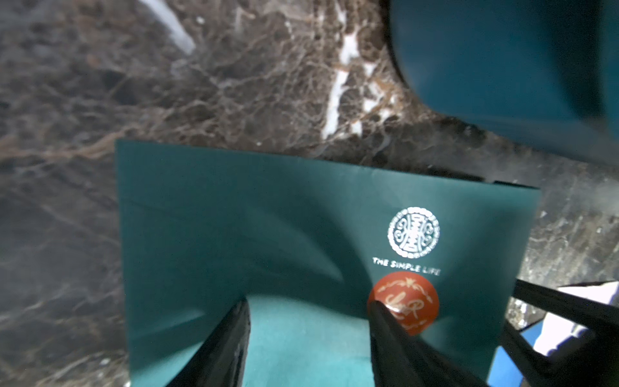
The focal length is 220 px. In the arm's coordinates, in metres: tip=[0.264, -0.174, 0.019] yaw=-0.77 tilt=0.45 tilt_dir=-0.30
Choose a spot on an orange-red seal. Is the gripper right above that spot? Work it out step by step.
Orange-red seal: at (407, 302)
Where the gripper would land: (304, 310)
Gap right in the image ≈ 0.044 m
Gap up in the image ≈ 0.002 m
Image right, in the arm's axes = (cos(yaw), sin(yaw)) = (cos(-0.77), sin(-0.77)) = (0.718, -0.696)
Image up, in the arm's axes = (-sin(yaw), cos(yaw)) = (0.696, 0.718)
Move = gap right * image right + gap up * image up = 0.044 * (0.718, -0.696) + 0.002 * (0.696, 0.718) = (0.033, -0.029) m
New position = tip + move = (0.264, -0.174) + (0.033, -0.029) = (0.297, -0.203) m
Length of the move = sqrt(0.033^2 + (-0.029)^2) = 0.044 m
Lined up (within 0.02 m)? 0.044 >= 0.02, so no
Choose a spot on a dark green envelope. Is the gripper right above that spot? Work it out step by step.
Dark green envelope: at (268, 218)
Where the gripper would land: (304, 310)
Gap right in the image ≈ -0.013 m
Gap up in the image ≈ 0.042 m
Image right, in the arm's axes = (cos(yaw), sin(yaw)) = (cos(-0.77), sin(-0.77)) = (0.718, -0.696)
Image up, in the arm's axes = (-sin(yaw), cos(yaw)) = (0.696, 0.718)
Move = gap right * image right + gap up * image up = -0.013 * (0.718, -0.696) + 0.042 * (0.696, 0.718) = (0.020, 0.039) m
New position = tip + move = (0.264, -0.174) + (0.020, 0.039) = (0.284, -0.135) m
Length of the move = sqrt(0.020^2 + 0.039^2) = 0.044 m
Lined up (within 0.02 m)? 0.044 >= 0.02, so no
